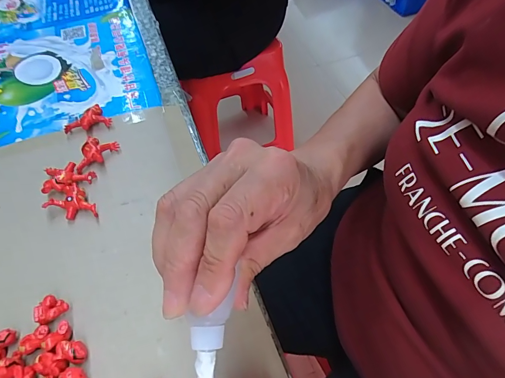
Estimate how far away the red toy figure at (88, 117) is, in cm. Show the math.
Endpoints: (63, 129), (112, 120)
Physical span ≈ 5.5 cm
Apparent span = √((112 - 63)² + (129 - 120)²) = 50 px
Focal length ≈ 350 px
Distance = focal length × physical span / apparent span = 350 × 5.5 / 50 = 38.5 cm
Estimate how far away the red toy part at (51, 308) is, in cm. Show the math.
Endpoints: (34, 321), (63, 300)
Physical span ≈ 2.7 cm
Apparent span = √((63 - 34)² + (321 - 300)²) = 36 px
Distance = focal length × physical span / apparent span = 350 × 2.7 / 36 = 26.3 cm
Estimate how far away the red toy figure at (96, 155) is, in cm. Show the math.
Endpoints: (77, 173), (116, 141)
Physical span ≈ 5.1 cm
Apparent span = √((116 - 77)² + (173 - 141)²) = 50 px
Distance = focal length × physical span / apparent span = 350 × 5.1 / 50 = 35.7 cm
